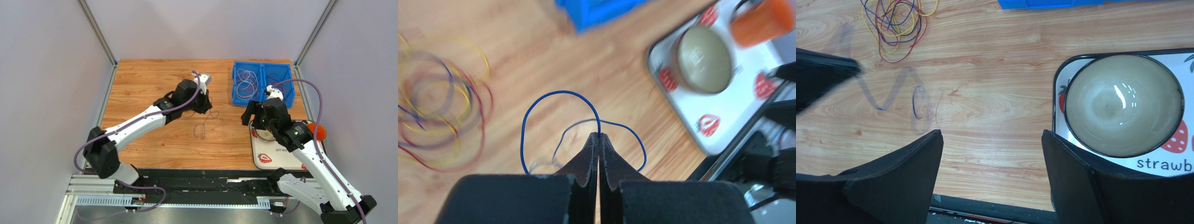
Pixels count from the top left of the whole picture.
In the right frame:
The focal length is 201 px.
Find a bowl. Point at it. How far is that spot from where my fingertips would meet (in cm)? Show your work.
Where the fingertips would meet: at (991, 134), depth ≈ 14.9 cm
Bowl: at (1122, 102), depth ≈ 28.5 cm
Forward = object depth - fingertip depth = 28.5 - 14.9 = 13.6 cm
Right of the fingertips ≈ 18.8 cm
Down from the fingertips ≈ -2.9 cm
Distance = √(forward² + right² + down²) = √(13.6² + 18.8² + (-2.9)²) = 23.4 cm
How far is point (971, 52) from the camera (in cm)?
37.8
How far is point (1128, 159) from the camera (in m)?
0.30
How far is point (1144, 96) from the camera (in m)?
0.26
